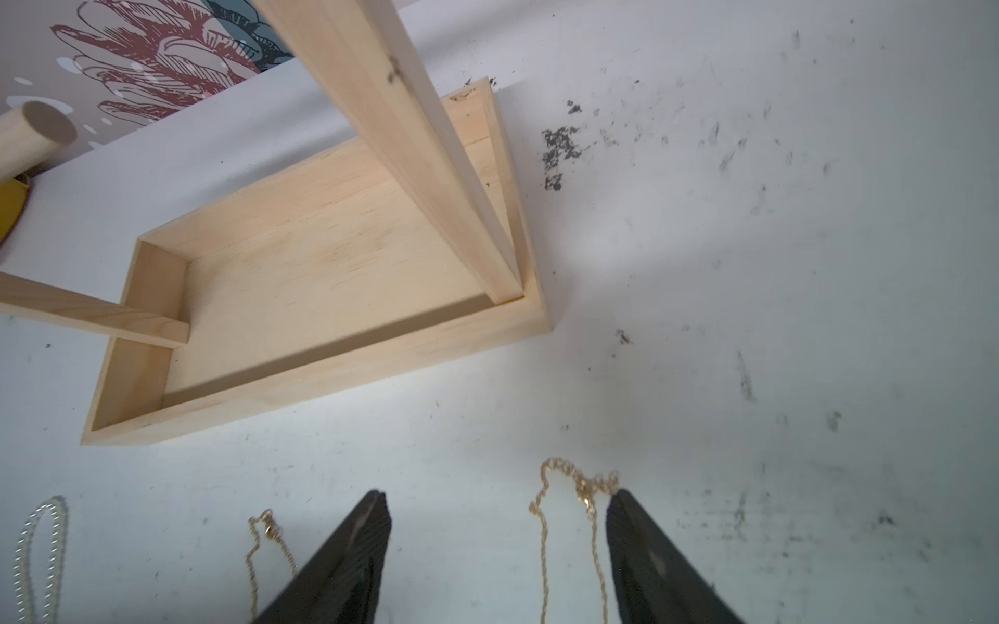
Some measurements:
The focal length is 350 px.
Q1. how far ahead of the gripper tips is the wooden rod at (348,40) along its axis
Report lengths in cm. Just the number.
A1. 1.2

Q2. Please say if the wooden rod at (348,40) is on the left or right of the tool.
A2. left

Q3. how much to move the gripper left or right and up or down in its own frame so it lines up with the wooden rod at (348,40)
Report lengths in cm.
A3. left 2.7, up 10.0

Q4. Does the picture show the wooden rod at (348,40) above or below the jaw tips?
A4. above

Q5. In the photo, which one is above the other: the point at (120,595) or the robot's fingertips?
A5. the robot's fingertips

